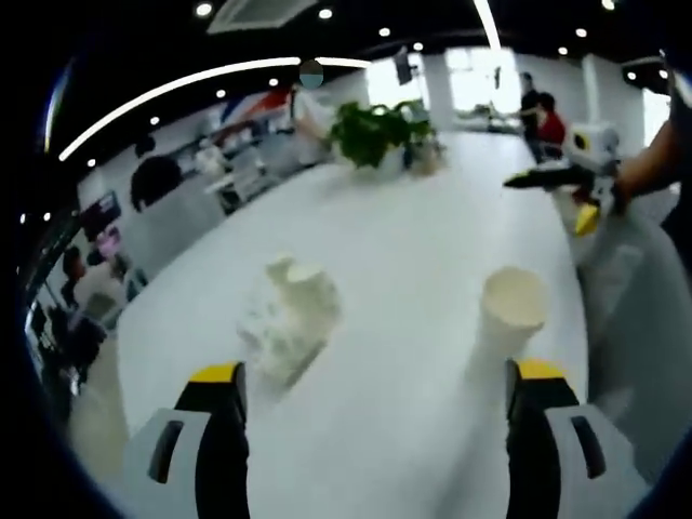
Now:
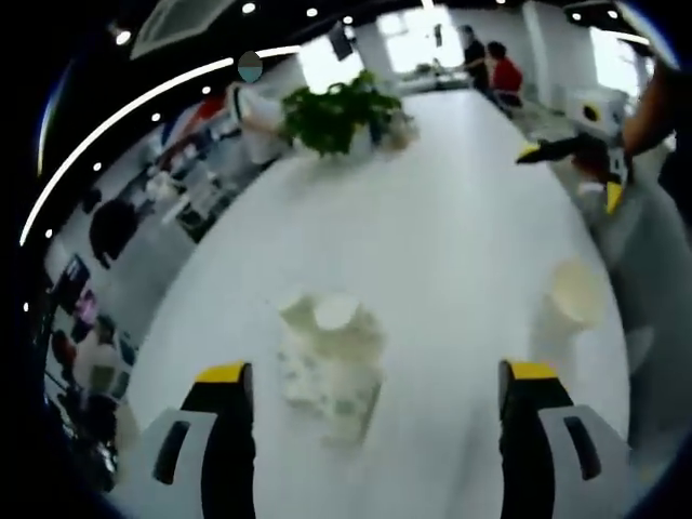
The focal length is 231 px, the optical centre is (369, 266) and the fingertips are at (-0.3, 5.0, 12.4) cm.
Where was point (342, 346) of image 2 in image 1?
[299, 301]
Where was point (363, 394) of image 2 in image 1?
[300, 341]
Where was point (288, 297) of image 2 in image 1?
[275, 257]
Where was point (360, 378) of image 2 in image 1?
[303, 329]
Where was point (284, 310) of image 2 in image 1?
[268, 266]
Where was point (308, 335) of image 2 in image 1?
[278, 288]
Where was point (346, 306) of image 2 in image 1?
[312, 269]
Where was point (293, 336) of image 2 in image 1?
[267, 287]
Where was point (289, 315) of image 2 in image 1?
[270, 270]
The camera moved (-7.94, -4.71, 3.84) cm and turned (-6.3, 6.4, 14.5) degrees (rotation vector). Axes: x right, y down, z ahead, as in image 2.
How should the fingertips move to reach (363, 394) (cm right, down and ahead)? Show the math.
In image 1: (300, 341)
Lens distortion: significant, but it mostly cancels in the depth
Without the rotation = (300, 341) rotated by (6.3, -6.4, -14.5) degrees = (292, 334)
Shift in x = 292 - 363 = -71 px
Pixels from centre = 292 - 369 = -77 px
Depth = (focal length * move right - pixels from centre * move ahead) / shift = (231 * (-7.94) - (-77) * 3.84) / (-71) = (-1834.14 - (-295.68)) / (-71) = -1538.46 / (-71) = 21.7 cm
Right of the camera ~ -0.6 cm
Down from the camera ~ 13.5 cm
From the fingertips = (right, down, depth) - fingertips = (-0.6, 13.5, 21.7) - (-0.3, 5.0, 12.4) = (-0.3, 8.5, 9.3) cm
Between the fingers? no
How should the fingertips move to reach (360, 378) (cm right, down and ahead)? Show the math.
In image 1: (303, 329)
Lens distortion: small
Without the rotation = (303, 329) rotated by (6.3, -6.4, -14.5) degrees = (292, 322)
Shift in x = 292 - 360 = -68 px
Pixels from centre = 292 - 369 = -77 px
Depth = (focal length * move right - pixels from centre * move ahead) / shift = (231 * (-7.94) - (-77) * 3.84) / (-68) = (-1834.14 - (-295.68)) / (-68) = -1538.46 / (-68) = 22.6 cm
Right of the camera ~ -1.0 cm
Down from the camera ~ 12.1 cm
From the fingertips = (right, down, depth) - fingertips = (-1.0, 12.1, 22.6) - (-0.3, 5.0, 12.4) = (-0.7, 7.1, 10.2) cm
Between the fingers? no
